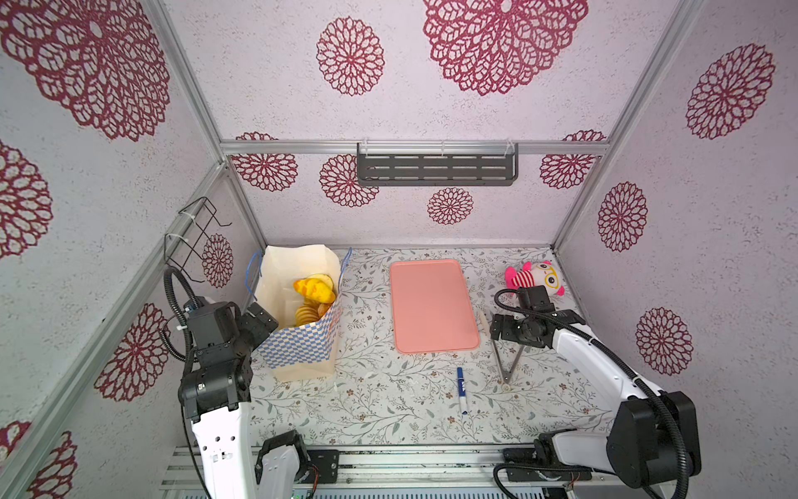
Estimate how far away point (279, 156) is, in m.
0.987
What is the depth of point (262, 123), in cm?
90.7
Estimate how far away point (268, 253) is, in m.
0.844
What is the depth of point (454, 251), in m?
1.236
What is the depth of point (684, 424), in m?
0.419
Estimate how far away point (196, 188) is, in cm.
86.9
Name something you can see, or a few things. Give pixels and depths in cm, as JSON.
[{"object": "black wire rack", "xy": [199, 216], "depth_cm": 82.9}]
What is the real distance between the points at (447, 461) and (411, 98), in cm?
96.4
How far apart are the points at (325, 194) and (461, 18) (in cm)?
63.7
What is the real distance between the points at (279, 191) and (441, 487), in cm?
101.5
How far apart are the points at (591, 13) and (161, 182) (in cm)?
108.4
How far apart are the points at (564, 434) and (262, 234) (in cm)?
116.1
